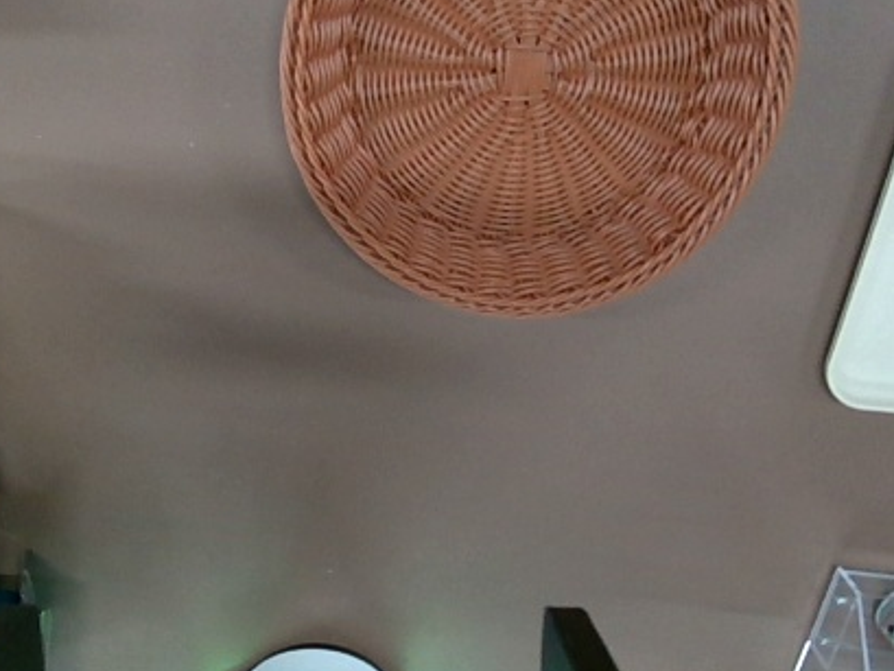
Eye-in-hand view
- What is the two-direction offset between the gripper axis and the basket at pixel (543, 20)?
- Right 12.3 centimeters, then up 18.9 centimeters.
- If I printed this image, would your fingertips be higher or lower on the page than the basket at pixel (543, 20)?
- Lower.
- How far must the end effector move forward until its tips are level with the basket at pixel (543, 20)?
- Roughly 38.2 centimeters.
